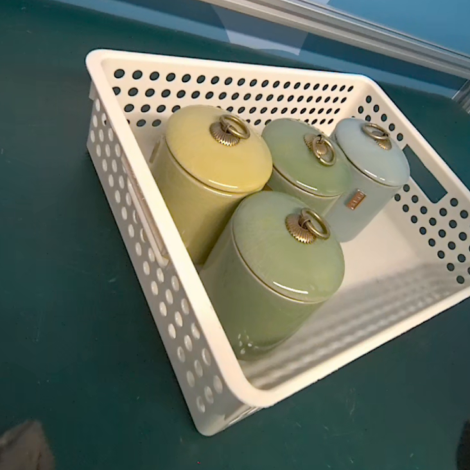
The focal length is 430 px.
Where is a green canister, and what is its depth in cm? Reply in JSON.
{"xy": [272, 270], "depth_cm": 24.1}
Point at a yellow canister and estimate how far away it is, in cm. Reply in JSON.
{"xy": [208, 158], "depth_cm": 27.2}
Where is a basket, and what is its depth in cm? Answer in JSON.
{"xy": [431, 252], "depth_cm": 45.6}
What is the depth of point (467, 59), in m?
0.716
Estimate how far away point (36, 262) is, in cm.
27.4
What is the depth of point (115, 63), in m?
0.314
